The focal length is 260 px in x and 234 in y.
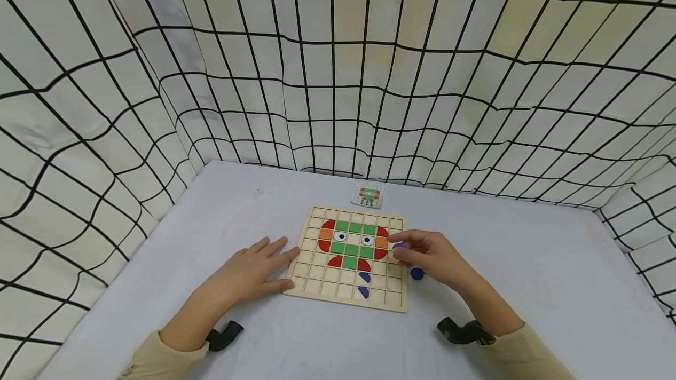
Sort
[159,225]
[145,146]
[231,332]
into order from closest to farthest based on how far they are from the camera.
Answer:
[231,332] → [145,146] → [159,225]

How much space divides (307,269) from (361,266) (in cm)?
10.3

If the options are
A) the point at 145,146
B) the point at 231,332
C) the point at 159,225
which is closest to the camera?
the point at 231,332

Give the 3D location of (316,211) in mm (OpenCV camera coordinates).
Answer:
(-47, 53, 586)

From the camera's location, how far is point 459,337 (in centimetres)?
38.4

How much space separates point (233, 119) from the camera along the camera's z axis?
1.945 feet

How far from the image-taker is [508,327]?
13.06 inches

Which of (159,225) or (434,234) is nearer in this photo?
(434,234)

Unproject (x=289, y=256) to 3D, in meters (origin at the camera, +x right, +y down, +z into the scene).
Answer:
(-0.087, 0.136, 0.479)

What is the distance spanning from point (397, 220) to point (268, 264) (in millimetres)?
294

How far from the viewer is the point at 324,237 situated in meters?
0.540

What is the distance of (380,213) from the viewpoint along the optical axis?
0.593 metres

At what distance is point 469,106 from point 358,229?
1.144 feet

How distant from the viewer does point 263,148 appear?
0.652 meters

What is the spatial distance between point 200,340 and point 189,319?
34 millimetres

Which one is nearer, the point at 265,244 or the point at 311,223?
the point at 265,244

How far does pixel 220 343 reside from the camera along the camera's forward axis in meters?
0.382

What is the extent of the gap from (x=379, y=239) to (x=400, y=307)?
0.146 metres

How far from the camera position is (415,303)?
0.456m

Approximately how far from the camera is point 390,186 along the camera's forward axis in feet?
2.179

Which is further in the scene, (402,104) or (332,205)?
(332,205)

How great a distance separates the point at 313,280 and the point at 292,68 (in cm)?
43.1

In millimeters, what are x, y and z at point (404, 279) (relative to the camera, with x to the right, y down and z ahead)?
(125, 187, 485)
